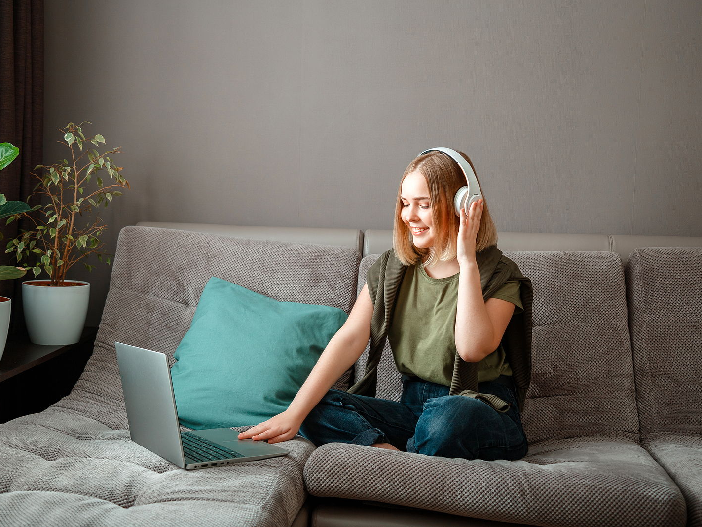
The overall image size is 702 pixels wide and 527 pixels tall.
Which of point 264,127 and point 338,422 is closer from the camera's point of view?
point 338,422

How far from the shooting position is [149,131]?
2.29 m

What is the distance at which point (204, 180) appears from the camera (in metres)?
2.29

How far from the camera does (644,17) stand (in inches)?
81.7

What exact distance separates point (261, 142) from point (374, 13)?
24.7 inches

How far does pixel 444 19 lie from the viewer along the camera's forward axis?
214cm

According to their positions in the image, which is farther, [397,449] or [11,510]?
[397,449]

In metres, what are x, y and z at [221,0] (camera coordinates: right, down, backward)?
(-0.48, -0.98, -2.24)

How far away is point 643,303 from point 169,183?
1709mm

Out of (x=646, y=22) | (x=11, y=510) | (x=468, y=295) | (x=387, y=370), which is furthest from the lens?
(x=646, y=22)

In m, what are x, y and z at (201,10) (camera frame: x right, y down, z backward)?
(-0.56, -0.95, -2.24)

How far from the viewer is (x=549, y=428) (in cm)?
163

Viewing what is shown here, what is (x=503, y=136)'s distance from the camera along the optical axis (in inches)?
84.3

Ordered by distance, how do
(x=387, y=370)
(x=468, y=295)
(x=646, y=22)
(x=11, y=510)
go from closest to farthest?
1. (x=11, y=510)
2. (x=468, y=295)
3. (x=387, y=370)
4. (x=646, y=22)

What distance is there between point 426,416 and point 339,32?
1.48 meters

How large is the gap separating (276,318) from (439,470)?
0.71m

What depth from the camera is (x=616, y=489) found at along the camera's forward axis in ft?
3.68

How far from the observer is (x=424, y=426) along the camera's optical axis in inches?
51.6

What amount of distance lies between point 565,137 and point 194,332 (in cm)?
143

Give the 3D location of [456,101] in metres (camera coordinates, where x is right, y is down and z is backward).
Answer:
(0.38, -0.58, -2.15)

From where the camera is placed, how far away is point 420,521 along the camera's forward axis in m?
1.19

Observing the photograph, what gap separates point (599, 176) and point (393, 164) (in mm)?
734

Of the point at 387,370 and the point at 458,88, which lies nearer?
the point at 387,370
